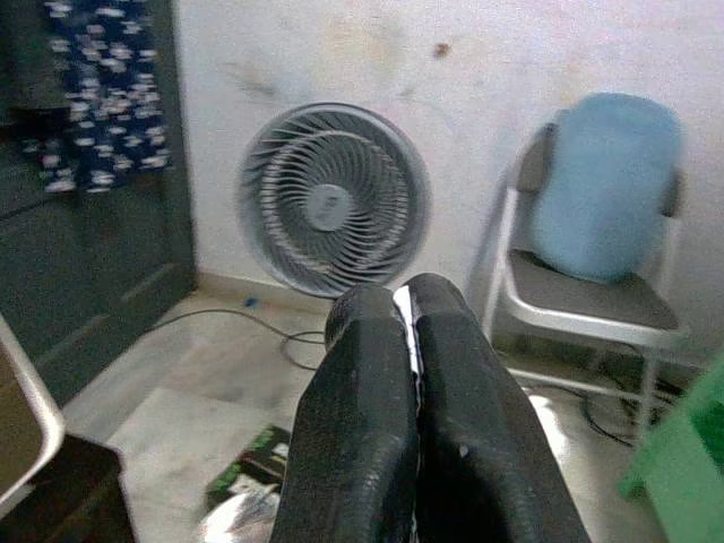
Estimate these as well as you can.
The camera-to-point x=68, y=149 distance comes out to 35.9 in.
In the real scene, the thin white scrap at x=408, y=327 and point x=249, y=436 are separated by 41.6 in, point to point.
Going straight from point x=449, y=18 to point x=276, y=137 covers 30.0 in.
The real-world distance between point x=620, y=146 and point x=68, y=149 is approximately 46.3 in.
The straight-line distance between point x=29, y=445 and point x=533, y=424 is 18.8 in.
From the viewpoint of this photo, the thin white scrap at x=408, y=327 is 3.2 in away.
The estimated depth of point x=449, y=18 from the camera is 44.3 in.
